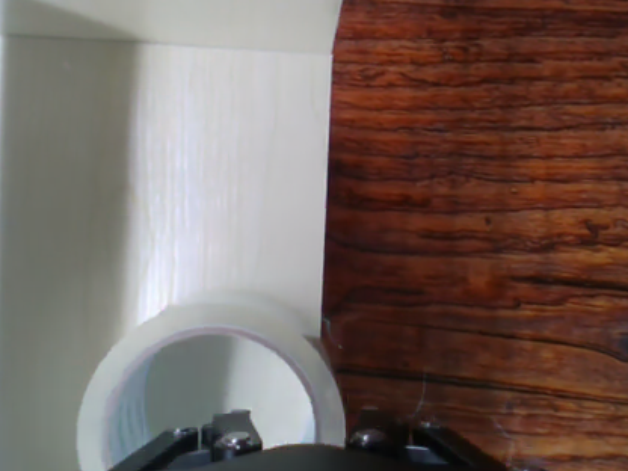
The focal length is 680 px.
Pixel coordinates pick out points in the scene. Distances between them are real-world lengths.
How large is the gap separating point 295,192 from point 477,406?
0.345 meters

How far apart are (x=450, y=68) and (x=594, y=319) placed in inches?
9.60

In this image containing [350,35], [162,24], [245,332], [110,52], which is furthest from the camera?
[350,35]

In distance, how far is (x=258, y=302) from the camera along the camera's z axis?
1.024ft

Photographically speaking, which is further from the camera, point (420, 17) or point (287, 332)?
point (420, 17)

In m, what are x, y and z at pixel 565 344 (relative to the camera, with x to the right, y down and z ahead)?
(0.212, 0.092, 0.578)

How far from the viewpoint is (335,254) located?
57.3cm

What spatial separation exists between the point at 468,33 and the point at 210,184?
1.144 ft

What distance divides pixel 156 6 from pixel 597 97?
0.439m

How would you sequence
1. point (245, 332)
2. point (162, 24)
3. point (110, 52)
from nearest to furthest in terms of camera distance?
point (245, 332) < point (162, 24) < point (110, 52)

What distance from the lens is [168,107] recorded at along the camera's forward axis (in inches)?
12.17

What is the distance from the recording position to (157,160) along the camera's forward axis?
1.017ft

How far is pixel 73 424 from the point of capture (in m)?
0.313

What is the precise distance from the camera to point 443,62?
1.880 feet

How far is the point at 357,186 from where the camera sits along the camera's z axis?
0.573m

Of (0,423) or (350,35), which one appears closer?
(0,423)

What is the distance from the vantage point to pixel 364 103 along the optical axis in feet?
1.876

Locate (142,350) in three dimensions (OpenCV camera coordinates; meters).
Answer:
(-0.063, 0.042, 0.251)

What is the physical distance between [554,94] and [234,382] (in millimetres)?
402

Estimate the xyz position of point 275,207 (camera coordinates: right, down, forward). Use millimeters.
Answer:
(-18, -13, 311)

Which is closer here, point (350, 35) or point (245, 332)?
point (245, 332)

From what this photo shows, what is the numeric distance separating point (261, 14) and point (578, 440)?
0.478 meters

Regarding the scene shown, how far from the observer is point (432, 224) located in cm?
57.4
